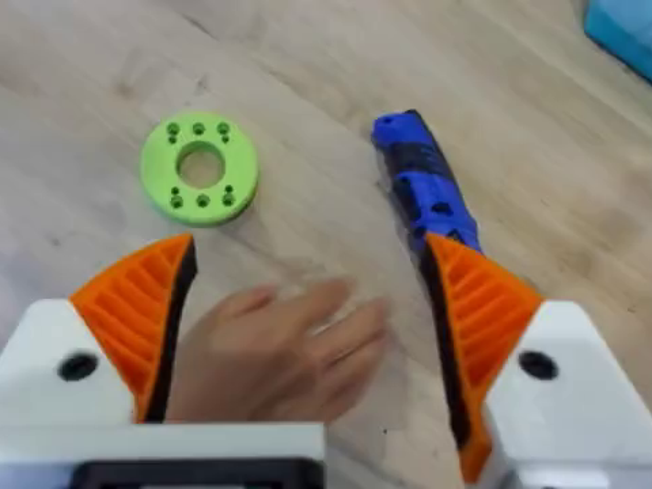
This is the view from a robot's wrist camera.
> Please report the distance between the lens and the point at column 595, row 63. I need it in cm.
The point at column 595, row 63 is at a depth of 42.9 centimeters.
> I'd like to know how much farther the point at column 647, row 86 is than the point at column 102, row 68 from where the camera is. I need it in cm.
Relative to the camera, the point at column 647, row 86 is deeper than the point at column 102, row 68 by 9.6 centimeters.
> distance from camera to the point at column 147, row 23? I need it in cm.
The point at column 147, row 23 has a depth from the camera of 34.2 centimeters.
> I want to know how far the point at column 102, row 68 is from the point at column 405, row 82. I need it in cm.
Taking depth into account, the point at column 102, row 68 and the point at column 405, row 82 are 22.4 centimeters apart.
